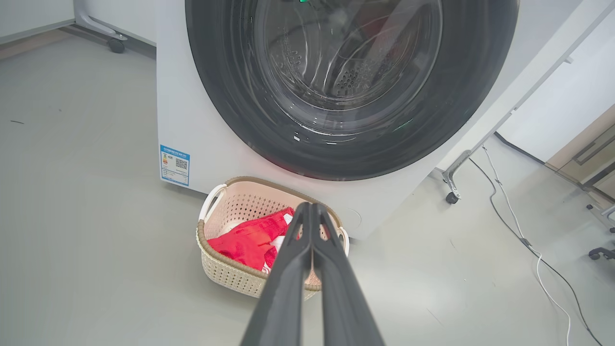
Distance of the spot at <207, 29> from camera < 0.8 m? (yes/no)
yes
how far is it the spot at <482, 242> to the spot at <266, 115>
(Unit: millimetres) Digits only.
1119
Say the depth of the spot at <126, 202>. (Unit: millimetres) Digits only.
529
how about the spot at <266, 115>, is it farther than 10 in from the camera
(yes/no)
yes
